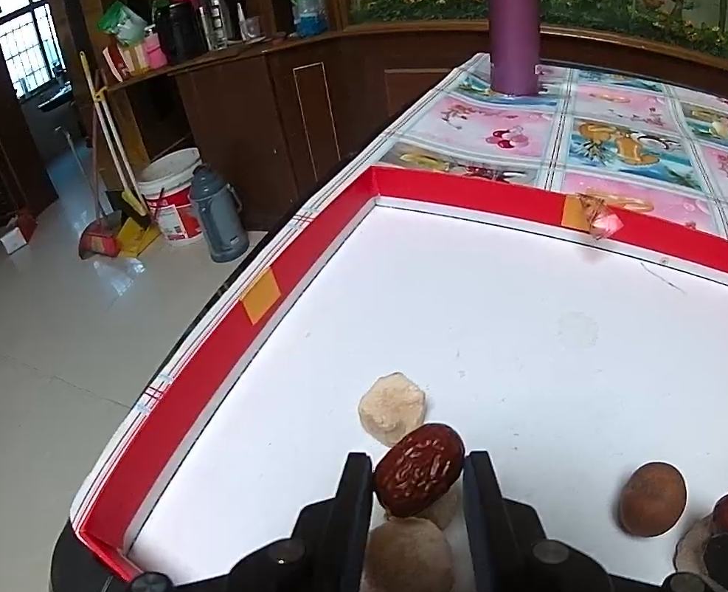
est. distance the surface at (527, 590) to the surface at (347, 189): 23.8 centimeters
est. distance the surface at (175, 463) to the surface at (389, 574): 10.7 centimeters
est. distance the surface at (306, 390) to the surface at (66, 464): 132.8 centimeters
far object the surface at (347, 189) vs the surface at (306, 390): the surface at (347, 189)
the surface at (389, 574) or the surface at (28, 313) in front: the surface at (389, 574)
